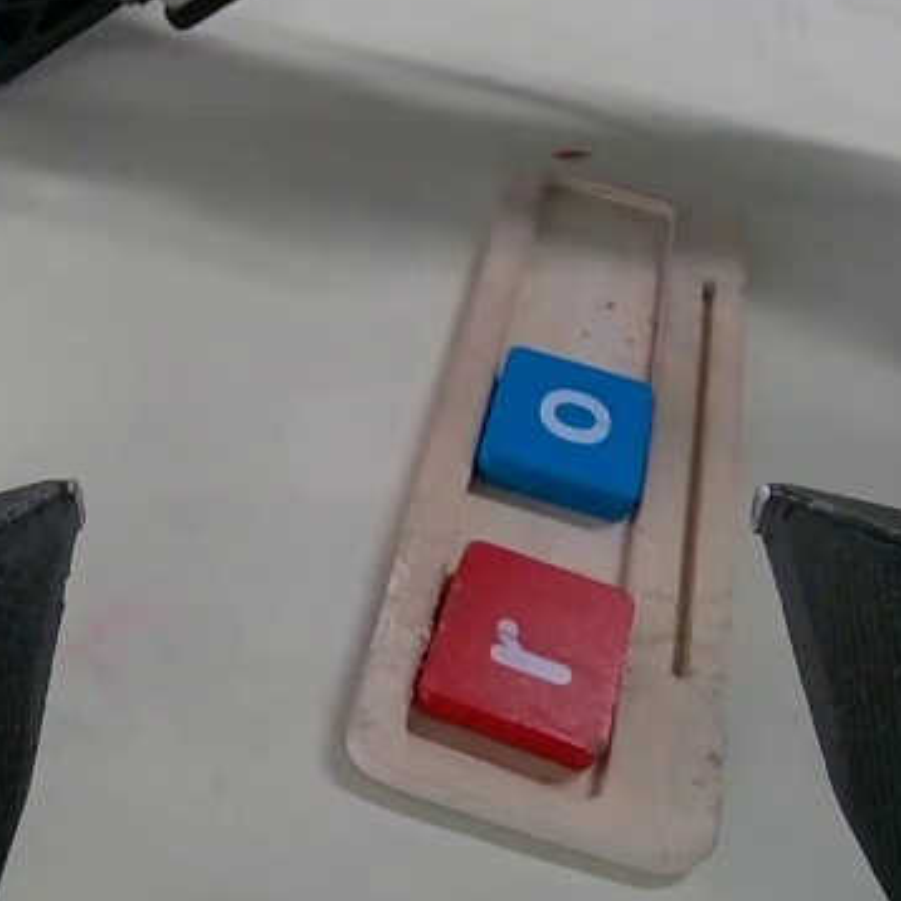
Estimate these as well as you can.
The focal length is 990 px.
1. How wide does the hand have to open to take the wooden tray at pixel (617, 280)?
Close to 6.1 centimetres.
2. Would a 7.7 centimetres slot accommodate the blue block at pixel (567, 424) widthwise? Write 1 for yes and 0 for no.
1
3. Would you say the blue block at pixel (567, 424) or the wooden tray at pixel (617, 280) is farther from the camera?
The wooden tray is the farther one.
4. How much is the distance from the blue block at pixel (567, 424) to the wooden tray at pixel (617, 280)?
They're about 5.7 centimetres apart.
